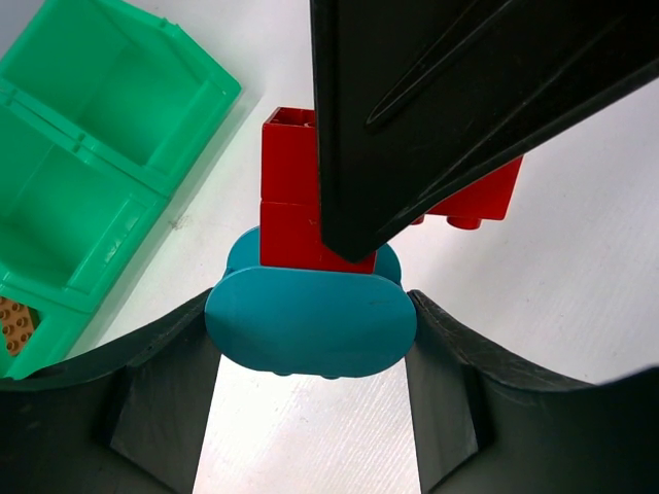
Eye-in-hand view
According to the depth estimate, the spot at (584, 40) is 6.6 centimetres from the camera.
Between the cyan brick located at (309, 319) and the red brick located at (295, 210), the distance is 3.2 centimetres.
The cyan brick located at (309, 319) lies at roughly 11.6 centimetres from the camera.
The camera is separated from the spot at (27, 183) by 40.6 centimetres.
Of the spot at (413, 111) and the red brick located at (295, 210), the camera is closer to the spot at (413, 111).
